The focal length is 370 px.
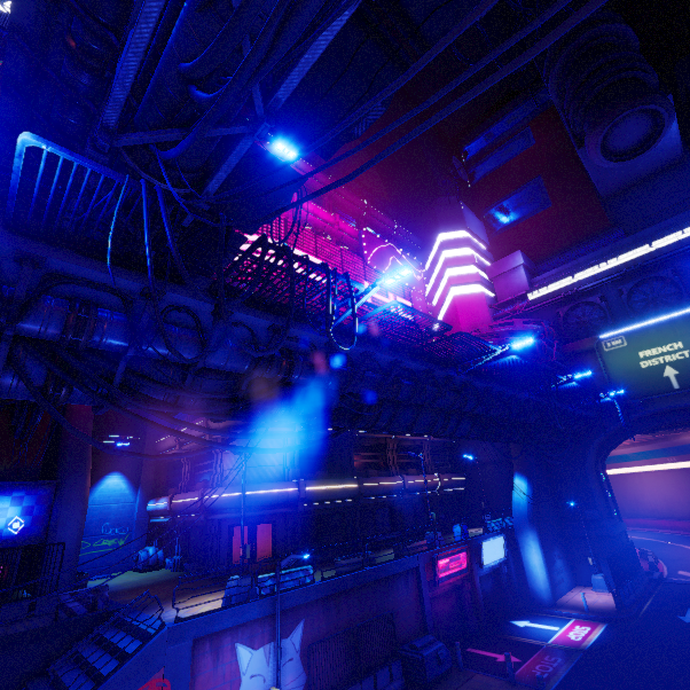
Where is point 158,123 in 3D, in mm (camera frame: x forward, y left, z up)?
(6591, 3329, 3971)

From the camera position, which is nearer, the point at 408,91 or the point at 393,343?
the point at 393,343

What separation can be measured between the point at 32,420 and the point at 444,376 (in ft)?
50.9

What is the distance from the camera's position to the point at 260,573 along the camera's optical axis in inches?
815

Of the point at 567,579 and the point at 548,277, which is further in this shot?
the point at 548,277

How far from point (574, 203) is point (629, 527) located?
48.5 meters

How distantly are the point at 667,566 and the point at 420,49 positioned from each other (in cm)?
4399

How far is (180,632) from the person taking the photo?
1149 centimetres

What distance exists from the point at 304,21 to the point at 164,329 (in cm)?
386

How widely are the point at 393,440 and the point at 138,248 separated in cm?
2696

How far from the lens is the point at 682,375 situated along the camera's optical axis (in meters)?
26.1

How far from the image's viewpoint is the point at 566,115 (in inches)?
1389

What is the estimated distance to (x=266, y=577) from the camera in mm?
14943

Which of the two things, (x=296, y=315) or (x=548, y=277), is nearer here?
(x=296, y=315)

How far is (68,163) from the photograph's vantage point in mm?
10958

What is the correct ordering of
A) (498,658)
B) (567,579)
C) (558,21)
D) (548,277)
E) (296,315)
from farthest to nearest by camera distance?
1. (558,21)
2. (548,277)
3. (567,579)
4. (498,658)
5. (296,315)

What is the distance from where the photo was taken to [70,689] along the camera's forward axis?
11.3 meters

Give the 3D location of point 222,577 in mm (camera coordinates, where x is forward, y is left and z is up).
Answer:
(20746, 6826, -12995)

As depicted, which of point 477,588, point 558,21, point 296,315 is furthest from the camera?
point 558,21

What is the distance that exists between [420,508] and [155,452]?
2226 cm

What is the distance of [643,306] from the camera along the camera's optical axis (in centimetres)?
3096

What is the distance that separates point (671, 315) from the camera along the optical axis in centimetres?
2683

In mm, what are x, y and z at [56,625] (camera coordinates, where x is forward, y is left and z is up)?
(14226, 10976, -10673)
